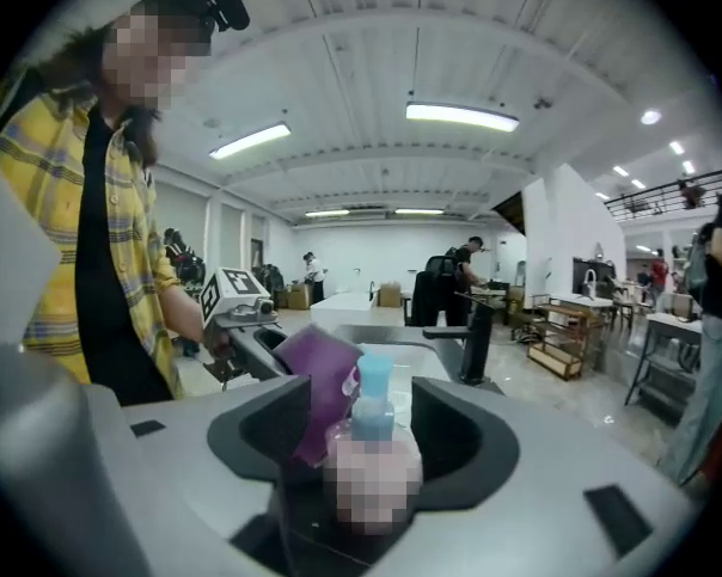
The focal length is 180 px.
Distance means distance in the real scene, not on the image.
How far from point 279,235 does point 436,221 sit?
15.414 feet

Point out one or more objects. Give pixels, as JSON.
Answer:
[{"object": "soap dispenser", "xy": [374, 401]}]

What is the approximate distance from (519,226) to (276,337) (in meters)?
5.512

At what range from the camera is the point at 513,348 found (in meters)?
1.932

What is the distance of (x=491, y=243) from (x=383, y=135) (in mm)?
4340

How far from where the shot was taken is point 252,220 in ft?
14.394

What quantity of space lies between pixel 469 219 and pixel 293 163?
4584 millimetres

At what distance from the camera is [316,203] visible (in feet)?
14.709

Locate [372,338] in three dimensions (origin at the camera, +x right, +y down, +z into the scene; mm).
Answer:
(45, 196, 689)

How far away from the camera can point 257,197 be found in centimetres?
394.4

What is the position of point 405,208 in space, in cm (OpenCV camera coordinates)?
(117.7, -209.8, 444.2)

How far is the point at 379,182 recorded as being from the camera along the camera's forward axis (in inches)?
143.04

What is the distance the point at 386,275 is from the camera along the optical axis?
17.383 feet

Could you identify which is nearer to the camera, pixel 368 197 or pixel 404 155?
pixel 404 155

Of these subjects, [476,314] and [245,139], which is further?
[245,139]

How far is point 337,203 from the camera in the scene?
14.460 ft

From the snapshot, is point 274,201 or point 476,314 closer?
point 476,314

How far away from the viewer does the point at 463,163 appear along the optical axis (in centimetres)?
232.9
